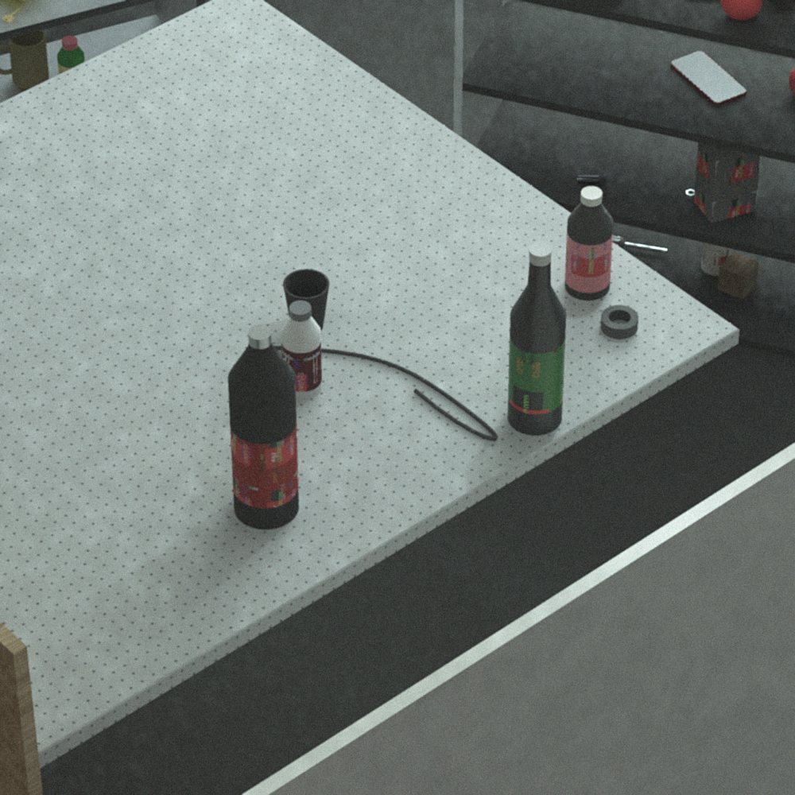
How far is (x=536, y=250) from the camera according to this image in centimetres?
445.9

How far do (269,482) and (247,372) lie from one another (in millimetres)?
180

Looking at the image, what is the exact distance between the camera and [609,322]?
4.782 meters

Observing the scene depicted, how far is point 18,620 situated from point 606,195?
1.843m

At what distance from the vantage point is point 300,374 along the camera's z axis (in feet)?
15.279

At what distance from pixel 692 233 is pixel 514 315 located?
1.329 m

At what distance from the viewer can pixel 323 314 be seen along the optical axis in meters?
4.775

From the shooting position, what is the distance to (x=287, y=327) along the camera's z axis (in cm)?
462.5

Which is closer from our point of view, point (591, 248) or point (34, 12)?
point (591, 248)

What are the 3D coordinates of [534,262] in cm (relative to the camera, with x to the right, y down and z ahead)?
(18.2, -17.9, 445.9)

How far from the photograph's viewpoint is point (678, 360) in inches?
186.99

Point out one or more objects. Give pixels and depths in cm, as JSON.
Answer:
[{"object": "cup", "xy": [308, 291], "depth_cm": 479.7}, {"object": "bottle", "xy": [303, 350], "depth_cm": 462.7}]

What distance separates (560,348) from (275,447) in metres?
0.427

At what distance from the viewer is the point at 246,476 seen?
174.78 inches

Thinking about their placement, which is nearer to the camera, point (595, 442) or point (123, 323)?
point (123, 323)

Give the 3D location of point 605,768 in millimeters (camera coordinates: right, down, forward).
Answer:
(272, 486, 4401)

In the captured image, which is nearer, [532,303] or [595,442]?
[532,303]

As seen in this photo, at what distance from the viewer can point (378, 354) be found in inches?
187.39
